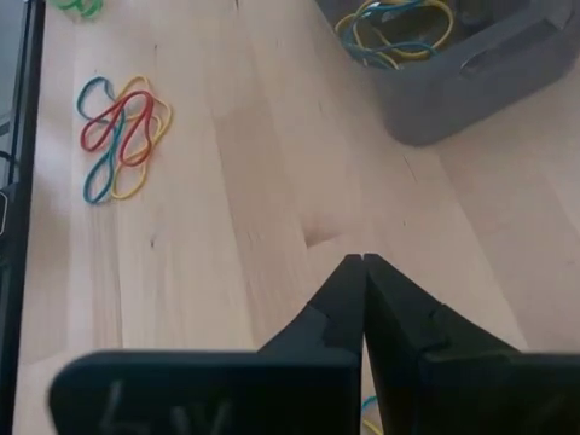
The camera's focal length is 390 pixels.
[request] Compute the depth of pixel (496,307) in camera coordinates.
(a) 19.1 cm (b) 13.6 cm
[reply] (a) 19.1 cm
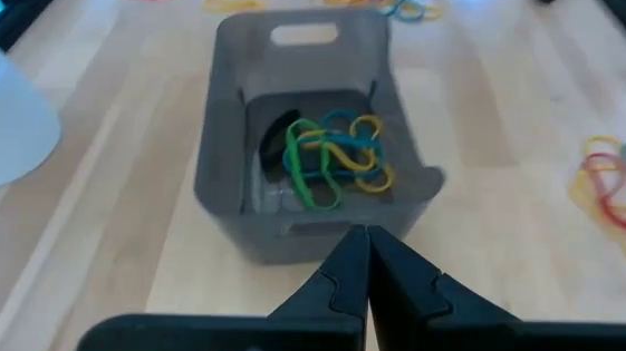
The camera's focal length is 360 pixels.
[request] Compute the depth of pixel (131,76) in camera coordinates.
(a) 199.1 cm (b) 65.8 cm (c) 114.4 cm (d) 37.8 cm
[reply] (d) 37.8 cm
